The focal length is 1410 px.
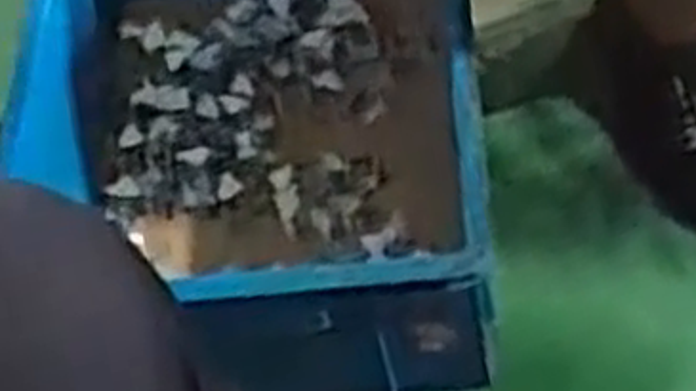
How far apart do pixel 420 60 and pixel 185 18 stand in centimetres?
18.3

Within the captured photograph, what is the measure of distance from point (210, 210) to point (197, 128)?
63 millimetres

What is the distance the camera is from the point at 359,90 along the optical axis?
104.5cm

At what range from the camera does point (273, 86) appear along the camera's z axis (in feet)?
3.456

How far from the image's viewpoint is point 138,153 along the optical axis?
1.021 meters

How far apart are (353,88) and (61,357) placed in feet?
2.118

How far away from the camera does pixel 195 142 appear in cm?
102.1

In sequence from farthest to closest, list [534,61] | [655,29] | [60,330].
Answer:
[534,61] → [655,29] → [60,330]

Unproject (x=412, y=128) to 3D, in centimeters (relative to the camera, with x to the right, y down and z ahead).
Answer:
(4.7, -4.9, 103.0)

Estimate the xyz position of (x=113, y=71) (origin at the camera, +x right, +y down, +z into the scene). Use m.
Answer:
(-0.177, -0.094, 1.070)

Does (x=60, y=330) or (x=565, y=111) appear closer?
(x=60, y=330)

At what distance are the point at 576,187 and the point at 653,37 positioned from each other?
4.75 inches

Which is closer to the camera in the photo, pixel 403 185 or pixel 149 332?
pixel 149 332

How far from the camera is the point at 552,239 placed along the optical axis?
3.280 feet

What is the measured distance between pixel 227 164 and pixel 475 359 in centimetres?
25.5

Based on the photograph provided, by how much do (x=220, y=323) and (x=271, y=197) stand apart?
9.36 inches

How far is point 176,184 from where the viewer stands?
1009 mm

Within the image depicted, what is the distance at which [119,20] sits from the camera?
3.516ft

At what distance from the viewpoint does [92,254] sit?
0.434 meters

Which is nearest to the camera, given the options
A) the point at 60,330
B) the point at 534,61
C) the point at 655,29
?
the point at 60,330

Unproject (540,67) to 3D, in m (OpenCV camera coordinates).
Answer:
(0.152, -0.101, 1.109)

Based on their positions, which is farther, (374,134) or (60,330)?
(374,134)

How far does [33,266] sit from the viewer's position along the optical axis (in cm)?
42.4
